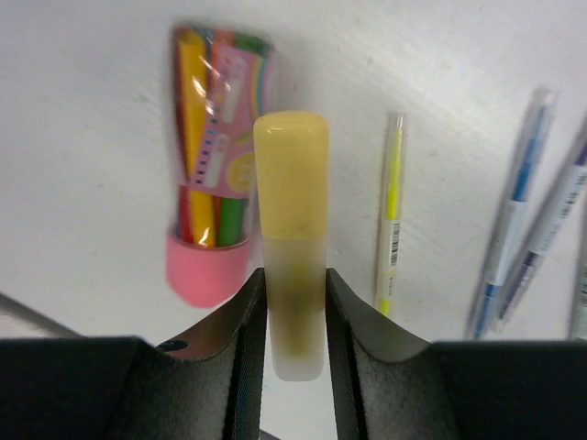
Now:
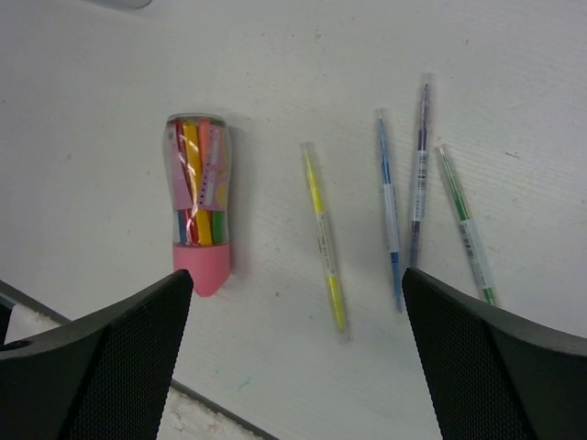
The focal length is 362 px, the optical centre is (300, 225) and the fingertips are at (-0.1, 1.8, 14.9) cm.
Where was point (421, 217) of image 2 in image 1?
[546, 251]
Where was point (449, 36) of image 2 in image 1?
out of view
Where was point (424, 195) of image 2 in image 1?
[561, 225]
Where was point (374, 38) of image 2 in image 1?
out of view
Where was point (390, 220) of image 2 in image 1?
[505, 249]
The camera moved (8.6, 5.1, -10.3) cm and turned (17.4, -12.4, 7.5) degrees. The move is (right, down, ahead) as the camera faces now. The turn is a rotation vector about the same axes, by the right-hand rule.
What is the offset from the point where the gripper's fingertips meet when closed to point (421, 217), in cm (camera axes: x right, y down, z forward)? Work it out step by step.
In image 1: (546, 251)
Lens distortion: small
With the camera's turn undone = (546, 251) rotated by (-17.4, 12.4, -7.5) degrees = (716, 337)
Disparity in x = 716 - 421 = 295 px
Pixels from centre = 716 - 300 = 416 px
Depth = (focal length · move right - pixels from centre · move ahead) / disparity = (362 · 8.6 - 416 · (-10.3)) / 295 = (3113.2 - (-4284.8)) / 295 = 7398 / 295 = 25.1 cm
Right of the camera = (x - centre x) · depth / focal length = (421 - 300) · 25.1 / 362 = 8.4 cm
Down from the camera = (y - centre y) · depth / focal length = (217 - 225) · 25.1 / 362 = -0.6 cm
Offset = (right, down, depth) - fingertips = (8.4, -0.6, 25.1) - (-0.1, 1.8, 14.9) = (8.5, -2.4, 10.2) cm
Between the fingers? no
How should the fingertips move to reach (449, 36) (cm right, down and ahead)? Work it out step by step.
In image 1: out of view, so can't triangulate
Estimated depth ≈ 24.0 cm
Right of the camera ≈ 10.0 cm
Down from the camera ≈ -12.8 cm
Offset = (right, down, depth) - fingertips = (10.0, -12.8, 24.0) - (-0.1, 1.8, 14.9) = (10.1, -14.6, 9.1) cm
Between the fingers? no
